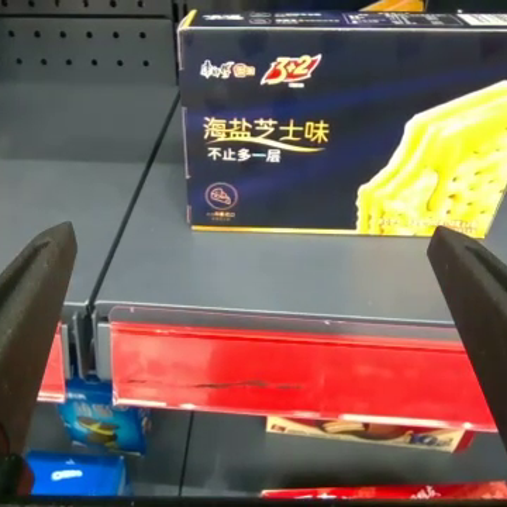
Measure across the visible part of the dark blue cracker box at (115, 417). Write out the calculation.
Real size ≈ 10.6 cm
Edge pixels: (59, 410), (148, 421)
Size in the image = √((148 - 59)² + (421 - 410)²) = 90 px
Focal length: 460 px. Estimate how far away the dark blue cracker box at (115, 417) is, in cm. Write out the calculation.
Depth = focal length × real size / size in the image = 460 × 10.6 / 90 = 54.2 cm
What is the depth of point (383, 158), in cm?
22.7
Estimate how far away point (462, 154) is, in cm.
22.3
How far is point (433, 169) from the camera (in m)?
0.23
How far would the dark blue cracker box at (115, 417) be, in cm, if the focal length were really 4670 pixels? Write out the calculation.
Depth = focal length × real size / size in the image = 4670 × 10.6 / 90 = 550.0 cm
